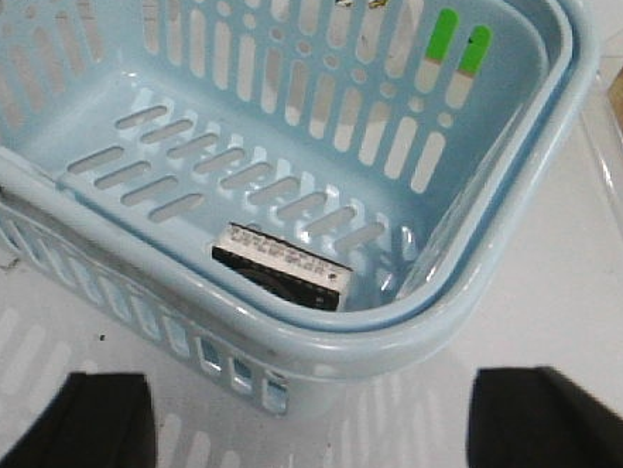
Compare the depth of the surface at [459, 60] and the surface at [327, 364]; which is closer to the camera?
The surface at [327, 364] sits closer.

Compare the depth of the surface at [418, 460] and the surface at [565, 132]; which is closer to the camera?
The surface at [565, 132] sits closer.

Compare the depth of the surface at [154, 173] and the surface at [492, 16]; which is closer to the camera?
The surface at [492, 16] sits closer.

